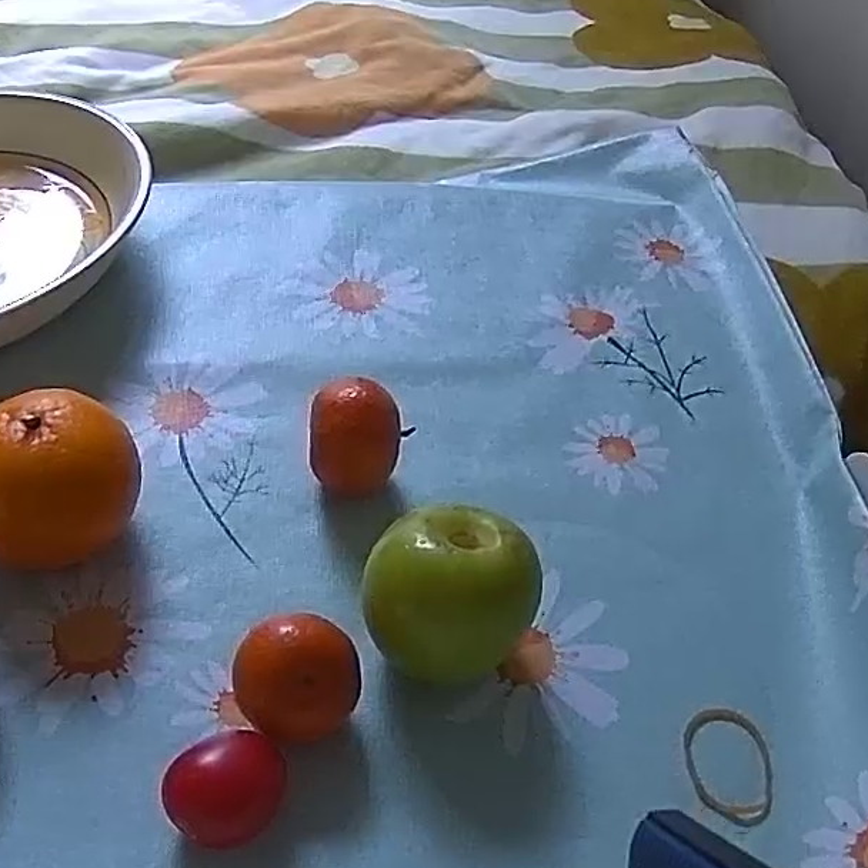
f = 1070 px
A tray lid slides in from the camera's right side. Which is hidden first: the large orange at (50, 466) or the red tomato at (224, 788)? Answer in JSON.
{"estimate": "the red tomato"}
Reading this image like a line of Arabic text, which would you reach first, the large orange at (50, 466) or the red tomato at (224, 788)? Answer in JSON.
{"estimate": "the red tomato"}
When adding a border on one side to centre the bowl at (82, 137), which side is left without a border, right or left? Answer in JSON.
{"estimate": "right"}
